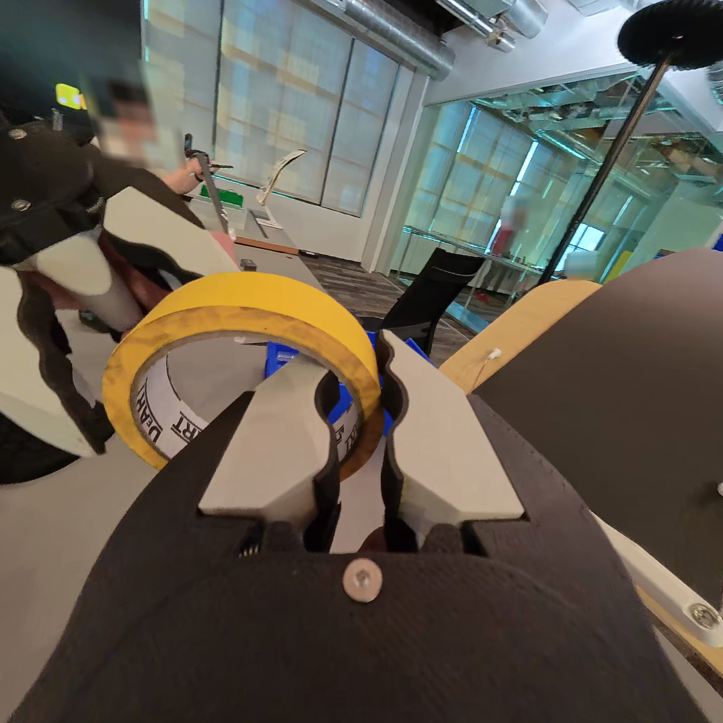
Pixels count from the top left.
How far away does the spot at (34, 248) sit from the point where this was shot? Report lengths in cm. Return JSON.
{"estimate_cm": 14.3}
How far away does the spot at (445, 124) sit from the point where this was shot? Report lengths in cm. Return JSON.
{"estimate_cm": 480.9}
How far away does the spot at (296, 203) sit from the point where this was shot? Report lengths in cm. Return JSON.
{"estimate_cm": 470.3}
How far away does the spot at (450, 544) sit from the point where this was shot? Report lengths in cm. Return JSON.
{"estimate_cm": 5.7}
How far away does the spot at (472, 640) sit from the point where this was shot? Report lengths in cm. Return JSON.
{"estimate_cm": 4.4}
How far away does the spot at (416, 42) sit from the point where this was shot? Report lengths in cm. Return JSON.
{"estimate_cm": 368.1}
